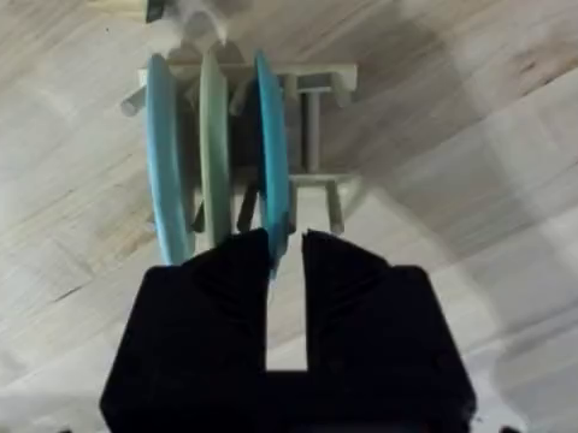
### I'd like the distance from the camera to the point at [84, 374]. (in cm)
I'd estimate 39.3 cm.

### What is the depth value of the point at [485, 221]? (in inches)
The depth is 12.2 in.

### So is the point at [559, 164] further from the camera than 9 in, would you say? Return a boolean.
True

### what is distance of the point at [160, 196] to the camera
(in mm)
Close to 203 mm.

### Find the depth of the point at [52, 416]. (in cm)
It's about 42.1 cm away.

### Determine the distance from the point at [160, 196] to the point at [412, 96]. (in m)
Roughly 0.163 m in a straight line.

